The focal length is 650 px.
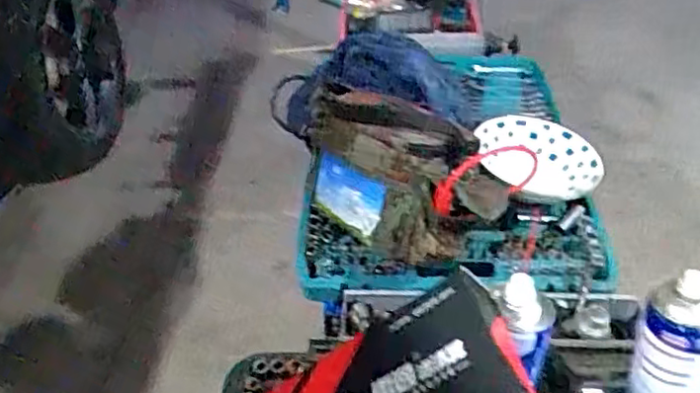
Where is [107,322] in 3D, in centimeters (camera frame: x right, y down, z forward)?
(-71.0, 36.9, 190.0)

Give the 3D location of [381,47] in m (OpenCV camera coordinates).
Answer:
(0.056, -0.270, 1.178)

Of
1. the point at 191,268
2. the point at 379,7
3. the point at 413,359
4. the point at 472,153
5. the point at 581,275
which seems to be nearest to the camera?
the point at 413,359

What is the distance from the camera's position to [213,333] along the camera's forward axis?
6.109 feet

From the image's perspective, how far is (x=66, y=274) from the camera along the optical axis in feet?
6.469

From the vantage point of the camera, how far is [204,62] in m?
2.863

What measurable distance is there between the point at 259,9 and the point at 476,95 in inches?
66.62

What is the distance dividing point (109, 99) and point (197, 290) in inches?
30.07

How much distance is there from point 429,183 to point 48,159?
1.574 m

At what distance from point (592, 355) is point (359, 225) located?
13.11 inches

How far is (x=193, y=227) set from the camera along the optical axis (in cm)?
214.4

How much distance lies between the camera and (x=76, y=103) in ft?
6.910

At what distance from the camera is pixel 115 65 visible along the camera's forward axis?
230.5cm

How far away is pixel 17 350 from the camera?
1760 mm

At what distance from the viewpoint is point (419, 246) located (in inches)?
33.53

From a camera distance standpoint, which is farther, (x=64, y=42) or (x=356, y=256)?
(x=64, y=42)

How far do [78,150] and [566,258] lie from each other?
1652 mm

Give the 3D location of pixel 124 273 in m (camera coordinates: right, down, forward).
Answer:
(-0.707, 0.240, 2.034)

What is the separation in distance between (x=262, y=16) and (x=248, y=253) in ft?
3.712

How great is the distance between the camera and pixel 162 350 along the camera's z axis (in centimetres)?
184.6

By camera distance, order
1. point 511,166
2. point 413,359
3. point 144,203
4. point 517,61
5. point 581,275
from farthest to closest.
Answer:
1. point 144,203
2. point 517,61
3. point 511,166
4. point 581,275
5. point 413,359

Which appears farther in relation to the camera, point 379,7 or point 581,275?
point 379,7

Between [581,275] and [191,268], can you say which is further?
[191,268]
